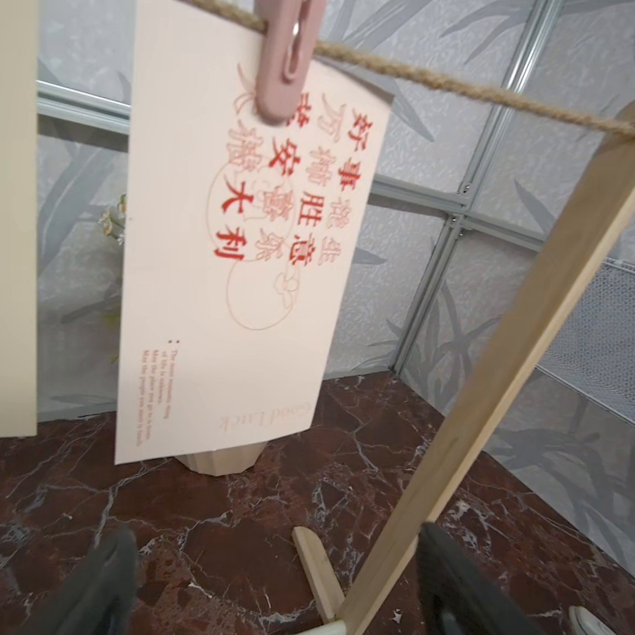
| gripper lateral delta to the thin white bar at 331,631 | right: 2.2 in |
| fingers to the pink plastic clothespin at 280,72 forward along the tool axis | 2.6 in |
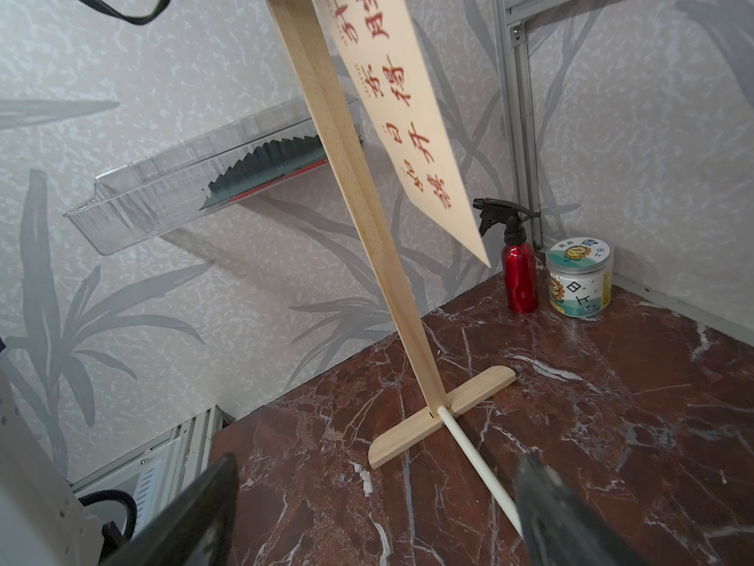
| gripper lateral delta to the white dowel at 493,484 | right: 4.8 in |
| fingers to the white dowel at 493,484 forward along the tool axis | 5.8 in |
